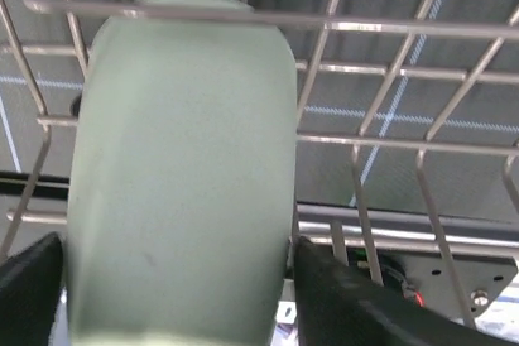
<question>What left-right shift would put the TCP in line with the rack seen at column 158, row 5? Answer in mm.</question>
<answer>Best guess: 5 millimeters left.</answer>
<question>Determine how far the end effector tips are from the pale green cup. Answer in mm.</question>
<answer>30 millimeters away.</answer>
<question>What is the remaining forward travel for the fingers to reach the rack? Answer in mm.</question>
<answer>47 millimeters from the fingertips.</answer>
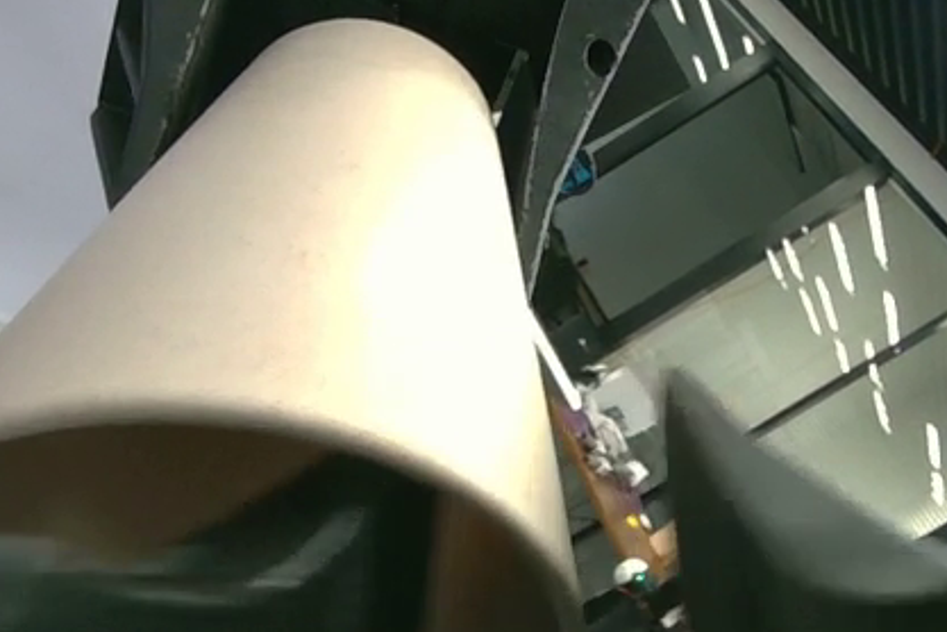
<question>What left-right shift would put the TCP in line with the tan tumbler seen at column 273, row 289? Answer in mm.</question>
<answer>Best guess: 27 millimeters left.</answer>
